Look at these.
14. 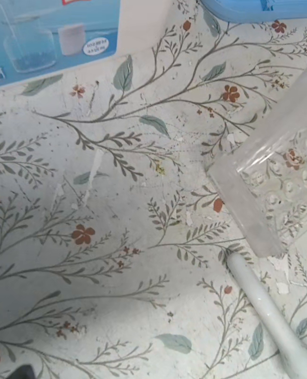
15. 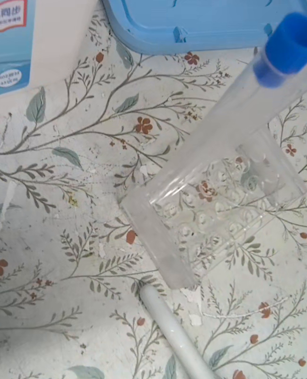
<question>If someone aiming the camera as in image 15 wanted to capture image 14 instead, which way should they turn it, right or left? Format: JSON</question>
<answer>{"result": "left"}</answer>
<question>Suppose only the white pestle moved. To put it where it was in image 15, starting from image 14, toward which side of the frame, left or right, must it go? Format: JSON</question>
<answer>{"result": "left"}</answer>
